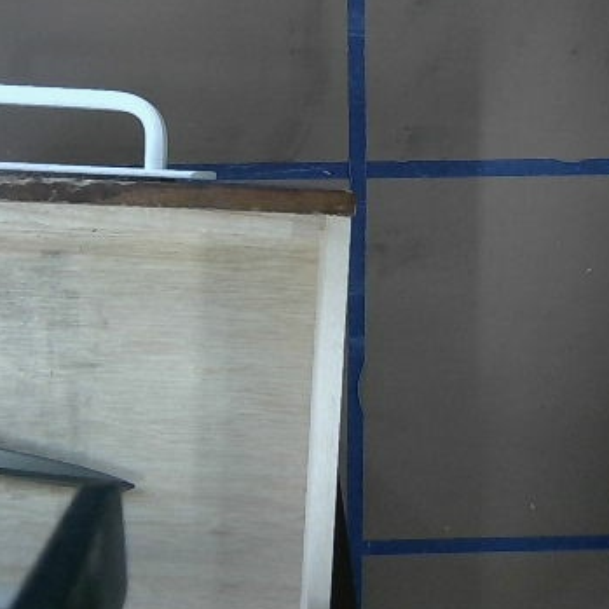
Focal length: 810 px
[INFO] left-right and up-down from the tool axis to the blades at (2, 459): Left by 0.145 meters / down by 0.074 meters
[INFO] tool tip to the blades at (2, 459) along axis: 0.191 meters
